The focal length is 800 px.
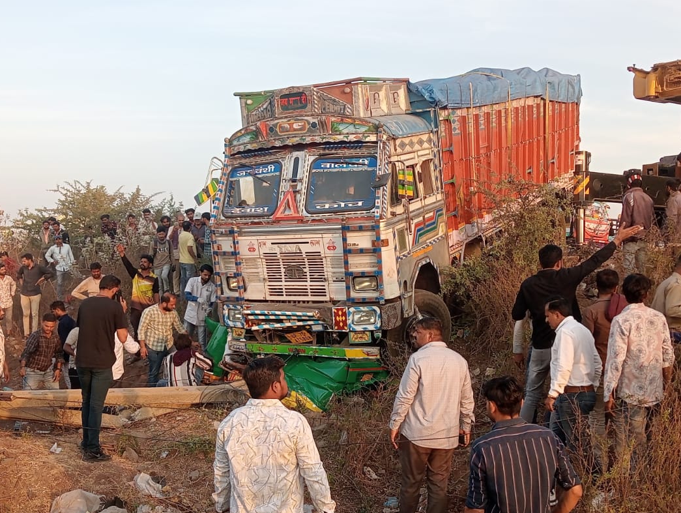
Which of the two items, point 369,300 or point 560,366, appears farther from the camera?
point 369,300

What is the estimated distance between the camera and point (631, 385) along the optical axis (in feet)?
18.3

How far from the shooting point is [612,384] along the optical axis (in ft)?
18.3

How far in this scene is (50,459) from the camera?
7.32 metres

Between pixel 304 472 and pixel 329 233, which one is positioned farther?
pixel 329 233

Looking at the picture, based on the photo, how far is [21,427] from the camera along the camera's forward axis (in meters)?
8.55

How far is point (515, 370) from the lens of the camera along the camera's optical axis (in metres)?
8.47

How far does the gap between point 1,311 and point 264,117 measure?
3910mm

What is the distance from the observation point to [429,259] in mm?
10154

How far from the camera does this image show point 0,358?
29.8ft

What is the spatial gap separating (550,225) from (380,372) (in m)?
3.46

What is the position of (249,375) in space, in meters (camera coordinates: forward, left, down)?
(4.02, 0.46, 0.60)

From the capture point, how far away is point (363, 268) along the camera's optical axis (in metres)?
8.83

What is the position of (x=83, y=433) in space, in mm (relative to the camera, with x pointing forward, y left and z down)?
(7518, 2445, 1687)

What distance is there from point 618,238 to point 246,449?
220 inches

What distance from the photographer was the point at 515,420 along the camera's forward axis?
3.78 m

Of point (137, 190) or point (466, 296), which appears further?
point (137, 190)

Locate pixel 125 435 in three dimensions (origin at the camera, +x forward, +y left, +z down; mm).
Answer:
(8193, 2228, 1850)

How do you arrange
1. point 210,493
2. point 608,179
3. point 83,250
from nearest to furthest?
1. point 210,493
2. point 608,179
3. point 83,250

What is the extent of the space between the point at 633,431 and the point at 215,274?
589 cm

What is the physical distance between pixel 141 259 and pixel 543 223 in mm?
7701

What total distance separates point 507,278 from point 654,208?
4.10m

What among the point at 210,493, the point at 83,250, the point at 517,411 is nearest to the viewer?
the point at 517,411
